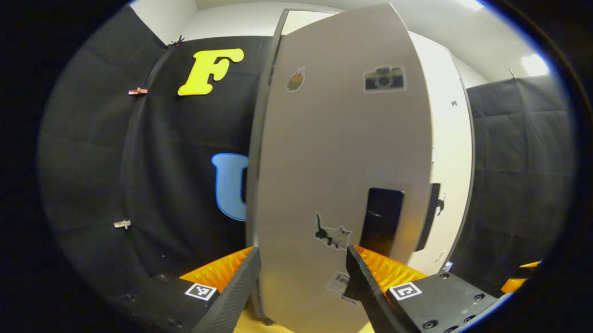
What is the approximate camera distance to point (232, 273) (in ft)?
0.309

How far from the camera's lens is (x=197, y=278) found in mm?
79

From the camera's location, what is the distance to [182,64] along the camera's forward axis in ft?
2.134

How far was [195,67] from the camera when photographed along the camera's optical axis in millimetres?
663

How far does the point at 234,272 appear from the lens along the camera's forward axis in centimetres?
9.6

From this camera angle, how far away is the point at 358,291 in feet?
0.288

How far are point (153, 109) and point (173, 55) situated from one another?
1.297 feet

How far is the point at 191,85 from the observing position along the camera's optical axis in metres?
0.664

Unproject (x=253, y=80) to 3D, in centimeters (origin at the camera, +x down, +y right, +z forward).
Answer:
(-43.0, -19.4, 69.4)

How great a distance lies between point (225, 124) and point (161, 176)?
0.404 meters

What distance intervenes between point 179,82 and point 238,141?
0.500m

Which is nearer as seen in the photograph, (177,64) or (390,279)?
(390,279)

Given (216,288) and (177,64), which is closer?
(216,288)

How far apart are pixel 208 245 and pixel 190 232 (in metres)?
0.103

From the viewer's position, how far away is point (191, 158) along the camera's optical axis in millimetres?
661

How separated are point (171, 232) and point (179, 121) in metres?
0.584

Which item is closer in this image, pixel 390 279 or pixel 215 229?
pixel 390 279

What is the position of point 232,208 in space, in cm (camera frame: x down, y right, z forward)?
(19.4, -26.1, 67.9)

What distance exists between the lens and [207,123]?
0.671m

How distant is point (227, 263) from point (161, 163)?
774 millimetres

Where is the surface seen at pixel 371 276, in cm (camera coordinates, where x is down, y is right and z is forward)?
(8.0, 4.7, 8.6)
